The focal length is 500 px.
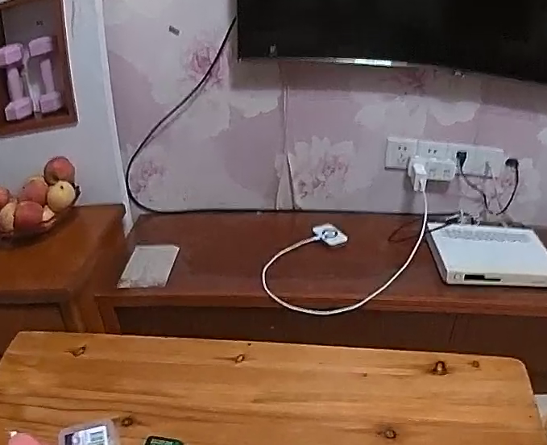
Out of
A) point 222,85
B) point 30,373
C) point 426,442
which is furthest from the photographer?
point 222,85

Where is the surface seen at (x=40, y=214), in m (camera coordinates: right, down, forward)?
(-0.568, -0.048, 1.134)

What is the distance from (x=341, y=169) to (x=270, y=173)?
0.20 metres

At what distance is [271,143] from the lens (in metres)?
1.36

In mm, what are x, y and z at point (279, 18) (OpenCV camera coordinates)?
(5, -497, 1128)

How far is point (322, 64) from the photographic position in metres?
1.23

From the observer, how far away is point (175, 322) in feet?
3.83

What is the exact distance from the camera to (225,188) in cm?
143.5

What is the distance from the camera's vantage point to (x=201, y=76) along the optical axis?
1.27 m

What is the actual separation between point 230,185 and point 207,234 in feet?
0.55

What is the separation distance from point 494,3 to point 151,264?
106.3 centimetres

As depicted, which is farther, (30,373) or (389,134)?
(389,134)

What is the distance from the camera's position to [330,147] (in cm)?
134.5

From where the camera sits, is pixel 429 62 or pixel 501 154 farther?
pixel 501 154

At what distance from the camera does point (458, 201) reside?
4.517 ft

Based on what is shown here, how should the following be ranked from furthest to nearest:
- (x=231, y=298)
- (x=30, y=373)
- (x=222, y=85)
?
(x=222, y=85)
(x=231, y=298)
(x=30, y=373)

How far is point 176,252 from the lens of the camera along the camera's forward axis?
1.29m

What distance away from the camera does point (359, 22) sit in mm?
1118

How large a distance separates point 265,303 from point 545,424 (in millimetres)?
849

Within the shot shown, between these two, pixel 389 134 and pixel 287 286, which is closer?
pixel 287 286

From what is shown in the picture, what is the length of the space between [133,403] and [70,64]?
0.98 meters

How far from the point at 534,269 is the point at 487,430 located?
31.59 inches

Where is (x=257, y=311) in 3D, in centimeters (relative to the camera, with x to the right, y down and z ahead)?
(-3.7, 20.3, 112.9)
